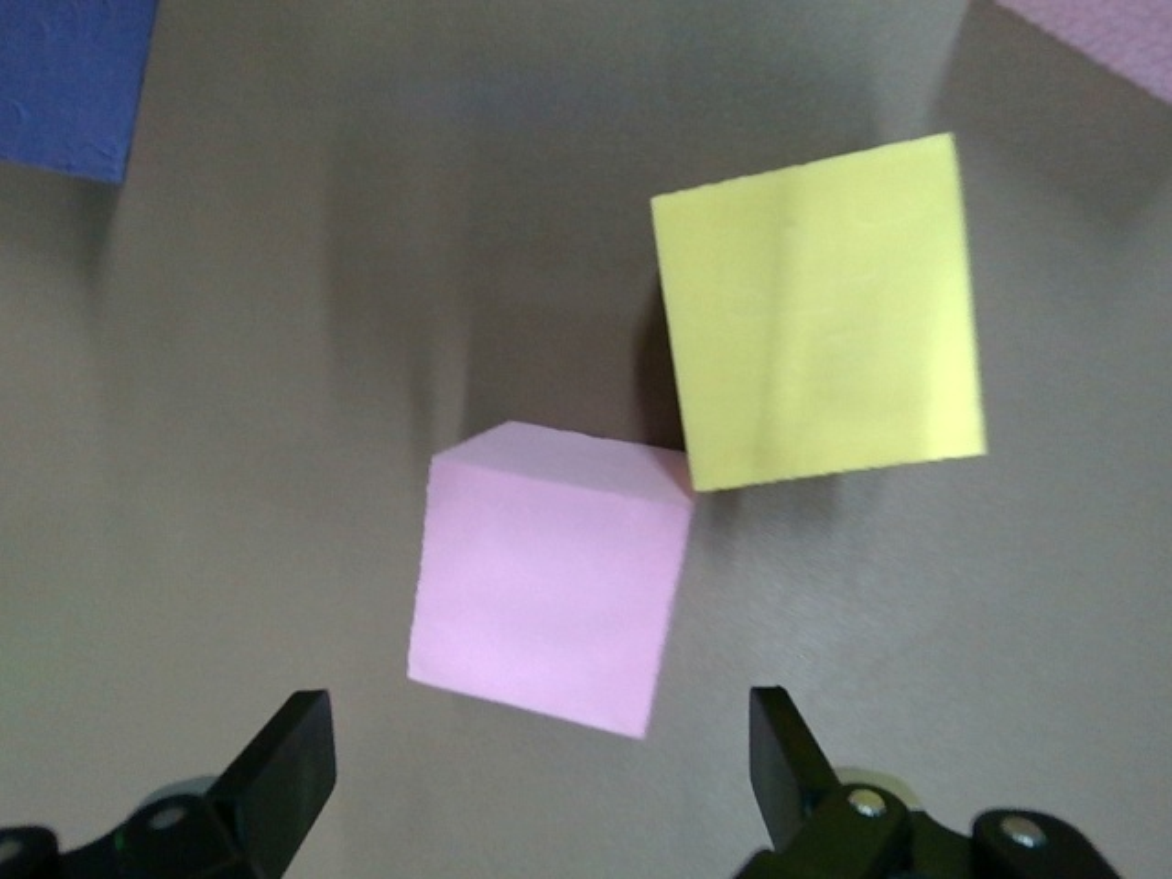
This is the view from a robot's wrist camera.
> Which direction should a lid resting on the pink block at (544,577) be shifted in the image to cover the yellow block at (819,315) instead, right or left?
right
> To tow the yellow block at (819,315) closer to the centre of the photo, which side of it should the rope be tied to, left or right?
left
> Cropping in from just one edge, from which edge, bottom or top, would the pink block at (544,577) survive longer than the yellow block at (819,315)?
top
